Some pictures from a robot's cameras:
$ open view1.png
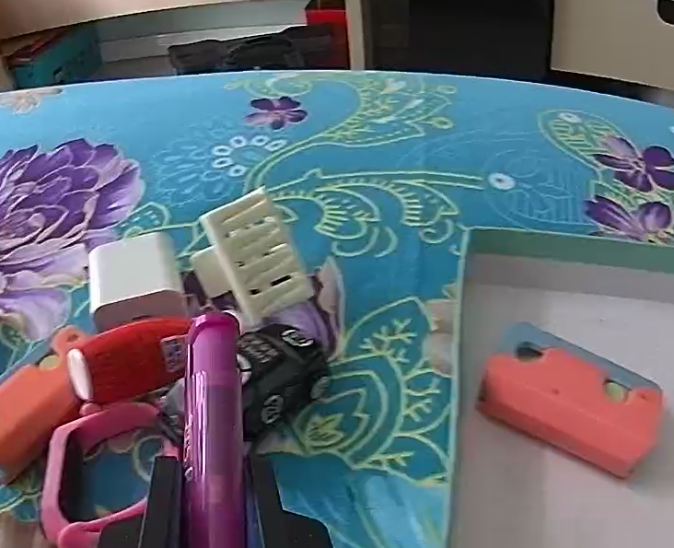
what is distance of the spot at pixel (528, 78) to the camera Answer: About 123.2 centimeters
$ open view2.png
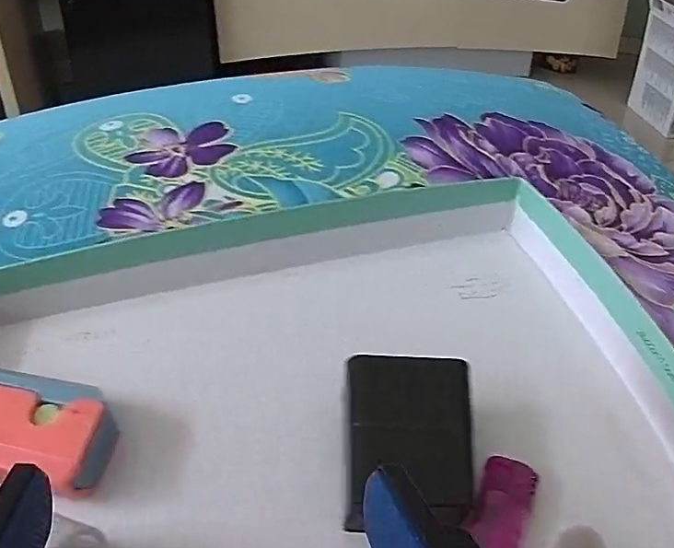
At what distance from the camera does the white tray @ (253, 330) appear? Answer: About 23.1 centimeters
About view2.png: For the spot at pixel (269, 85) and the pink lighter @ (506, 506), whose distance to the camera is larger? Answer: The spot at pixel (269, 85)
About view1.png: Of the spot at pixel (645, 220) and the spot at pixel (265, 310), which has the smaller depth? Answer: The spot at pixel (265, 310)
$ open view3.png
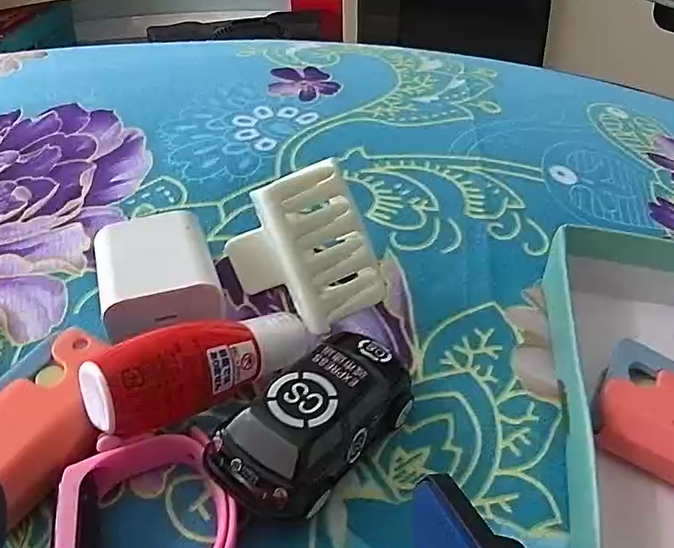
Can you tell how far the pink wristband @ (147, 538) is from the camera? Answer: About 13.9 centimeters
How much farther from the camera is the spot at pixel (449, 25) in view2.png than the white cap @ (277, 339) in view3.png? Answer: 122.3 centimeters
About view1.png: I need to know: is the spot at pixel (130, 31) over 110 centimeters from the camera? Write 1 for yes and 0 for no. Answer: 1
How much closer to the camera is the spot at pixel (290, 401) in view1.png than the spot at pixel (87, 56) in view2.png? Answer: 91.4 centimeters
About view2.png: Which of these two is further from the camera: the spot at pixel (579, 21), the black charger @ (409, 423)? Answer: The spot at pixel (579, 21)
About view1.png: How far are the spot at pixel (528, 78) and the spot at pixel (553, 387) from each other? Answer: About 121.6 centimeters
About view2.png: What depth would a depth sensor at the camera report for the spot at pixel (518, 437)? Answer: About 19.9 centimeters
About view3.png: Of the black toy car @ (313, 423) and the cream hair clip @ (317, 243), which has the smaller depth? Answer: The black toy car
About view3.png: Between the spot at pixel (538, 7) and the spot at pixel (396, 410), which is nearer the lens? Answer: The spot at pixel (396, 410)
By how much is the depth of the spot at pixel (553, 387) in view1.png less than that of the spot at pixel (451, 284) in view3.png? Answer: 3.1 centimeters
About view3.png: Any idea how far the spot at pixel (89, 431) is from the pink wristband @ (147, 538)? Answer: About 3.6 centimeters
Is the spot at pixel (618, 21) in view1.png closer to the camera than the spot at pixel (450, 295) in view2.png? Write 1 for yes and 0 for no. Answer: 0
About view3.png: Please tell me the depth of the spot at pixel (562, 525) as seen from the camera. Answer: About 15.0 centimeters
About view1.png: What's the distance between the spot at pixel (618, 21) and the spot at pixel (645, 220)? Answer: About 110.3 centimeters
